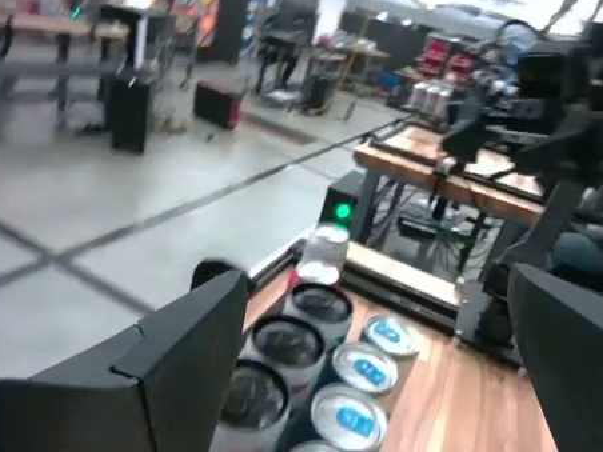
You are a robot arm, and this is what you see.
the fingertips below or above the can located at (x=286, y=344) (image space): above
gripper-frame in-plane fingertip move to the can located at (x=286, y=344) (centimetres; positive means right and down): [-4, 13]
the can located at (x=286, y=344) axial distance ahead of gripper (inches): 6
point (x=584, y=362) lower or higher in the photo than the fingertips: lower
